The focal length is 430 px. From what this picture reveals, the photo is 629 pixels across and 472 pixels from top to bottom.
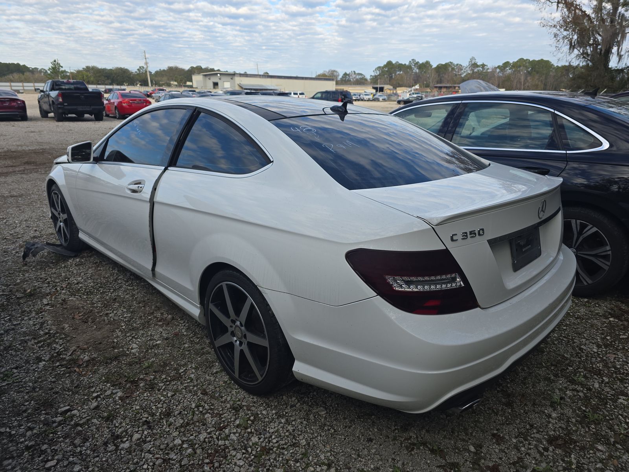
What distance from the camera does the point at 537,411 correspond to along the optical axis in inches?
90.0

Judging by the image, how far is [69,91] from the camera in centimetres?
1953

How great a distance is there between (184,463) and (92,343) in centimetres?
133

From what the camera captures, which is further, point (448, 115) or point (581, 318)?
point (448, 115)

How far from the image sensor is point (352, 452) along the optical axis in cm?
203

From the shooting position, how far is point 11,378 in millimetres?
2527

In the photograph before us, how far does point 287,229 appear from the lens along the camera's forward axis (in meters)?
1.96

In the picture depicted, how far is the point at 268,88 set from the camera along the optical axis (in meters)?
44.0

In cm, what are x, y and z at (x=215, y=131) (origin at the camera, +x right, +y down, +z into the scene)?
(-62, -65, 265)

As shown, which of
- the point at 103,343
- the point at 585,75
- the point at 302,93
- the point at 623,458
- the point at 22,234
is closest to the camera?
the point at 623,458

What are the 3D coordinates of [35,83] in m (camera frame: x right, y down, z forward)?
(-46.34, -25.28, 70.88)

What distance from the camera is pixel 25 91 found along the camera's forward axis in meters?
61.2

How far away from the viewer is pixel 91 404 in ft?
7.64

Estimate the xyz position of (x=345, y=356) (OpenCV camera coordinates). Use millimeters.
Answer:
(135, 522, 1841)

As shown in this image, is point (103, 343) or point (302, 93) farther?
point (302, 93)

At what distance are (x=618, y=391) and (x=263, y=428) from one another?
2.03m

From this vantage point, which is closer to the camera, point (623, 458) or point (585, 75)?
point (623, 458)

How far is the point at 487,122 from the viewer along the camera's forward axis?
4.15m

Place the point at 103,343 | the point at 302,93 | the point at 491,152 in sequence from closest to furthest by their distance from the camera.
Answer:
1. the point at 103,343
2. the point at 491,152
3. the point at 302,93

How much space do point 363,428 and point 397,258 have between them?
1033 mm

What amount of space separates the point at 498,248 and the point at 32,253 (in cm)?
430

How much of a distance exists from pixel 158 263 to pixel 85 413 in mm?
1035

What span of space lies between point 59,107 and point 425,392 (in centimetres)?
2227
